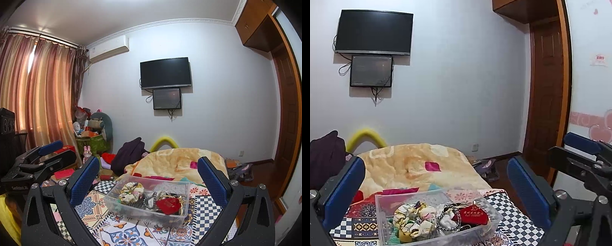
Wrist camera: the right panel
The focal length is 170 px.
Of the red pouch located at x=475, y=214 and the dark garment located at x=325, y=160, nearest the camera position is the red pouch.
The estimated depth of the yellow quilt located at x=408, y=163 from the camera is 90 cm.
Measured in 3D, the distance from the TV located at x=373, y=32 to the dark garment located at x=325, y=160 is 120 cm.
